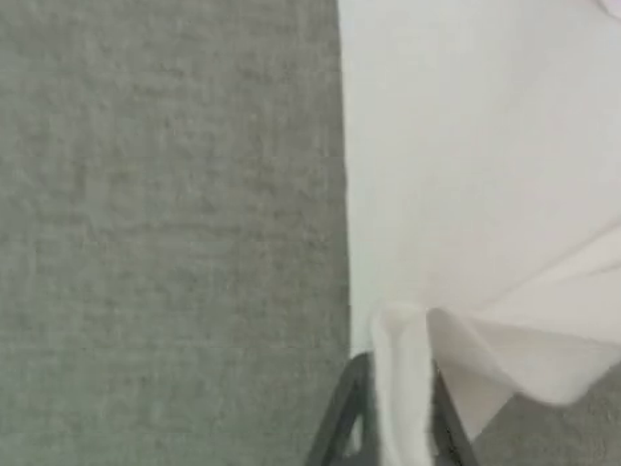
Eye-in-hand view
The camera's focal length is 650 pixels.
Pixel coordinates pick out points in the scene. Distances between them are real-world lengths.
What distance separates the spot at (82,428) from the spot at (250,155)?
=> Approx. 4.9 cm.
Give me the range from the camera to the spot at (520,214).
=> Approx. 12.3 cm.
The spot at (82,428) is how far from the camera?
=> Approx. 10.4 cm.
From this vantage point, how far off is the spot at (486,222)?
=> Approx. 12.0 cm.
distance camera the spot at (289,359)
=> Approx. 11.1 cm.
